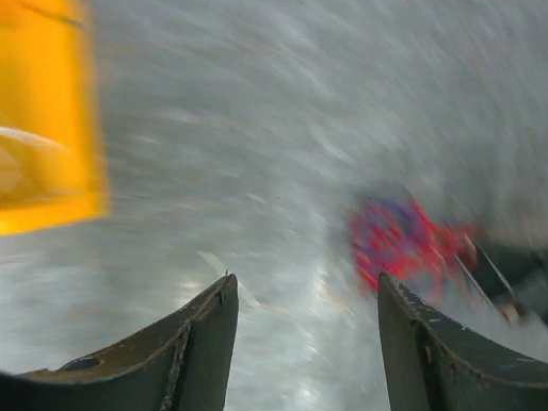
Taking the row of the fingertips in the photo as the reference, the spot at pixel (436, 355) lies below it.
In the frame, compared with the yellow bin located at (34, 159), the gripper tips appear lower.
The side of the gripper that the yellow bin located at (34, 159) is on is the left.
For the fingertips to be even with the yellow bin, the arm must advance 4 inches.
